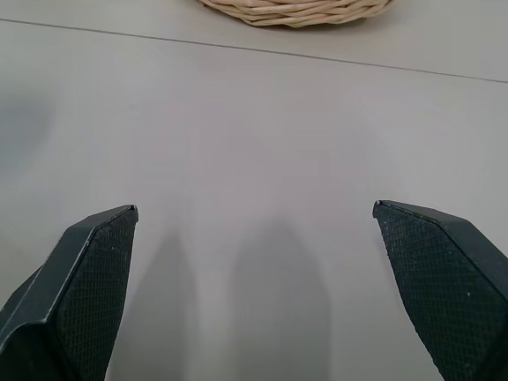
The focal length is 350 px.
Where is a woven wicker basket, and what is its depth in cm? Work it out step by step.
Position in the image: (294, 3)
Edge pixels: (212, 8), (387, 8)
Size in pixels = 387 - 212 = 175 px
Actual size ~ 12.5 cm
Distance from the camera = focal length * actual size / size in pixels = 350 * 12.5 / 175 = 25.0 cm
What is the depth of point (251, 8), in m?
0.239
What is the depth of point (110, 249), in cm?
7.9
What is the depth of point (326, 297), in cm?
11.3
